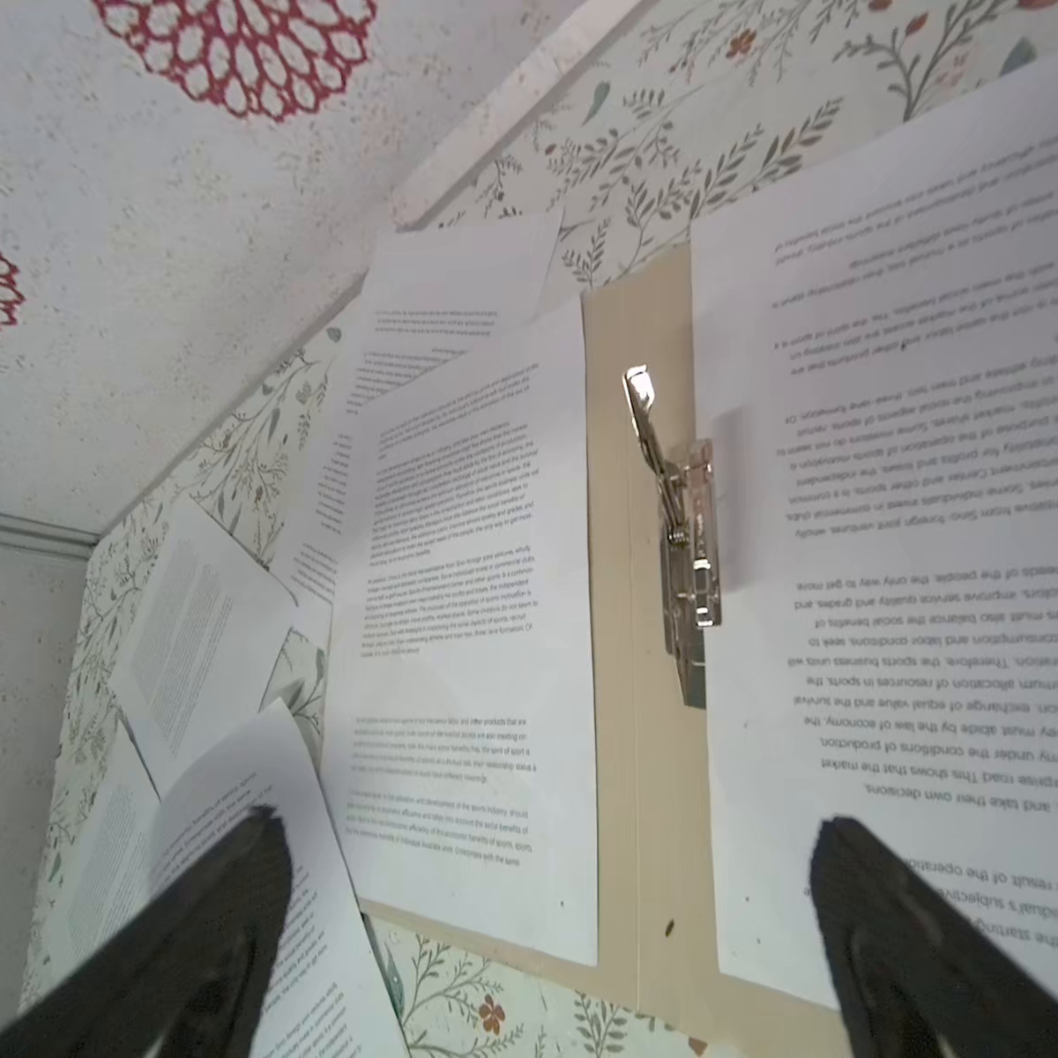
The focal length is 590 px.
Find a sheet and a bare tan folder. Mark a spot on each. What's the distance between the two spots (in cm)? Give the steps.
Sheet: at (214, 619), depth: about 52.0 cm
Bare tan folder: at (655, 972), depth: about 22.4 cm
Difference across the image: about 34.5 cm
Depth difference = 52.0 - 22.4 = 29.6 cm
Straight-line distance = sqrt(difference across the image^2 + depth difference^2) = sqrt(34.5^2 + 29.6^2) = 45.5 cm
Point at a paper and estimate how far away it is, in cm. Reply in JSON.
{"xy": [461, 674], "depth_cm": 32.3}
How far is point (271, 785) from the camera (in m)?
0.410
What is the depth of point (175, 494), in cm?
65.2
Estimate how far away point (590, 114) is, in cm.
36.7
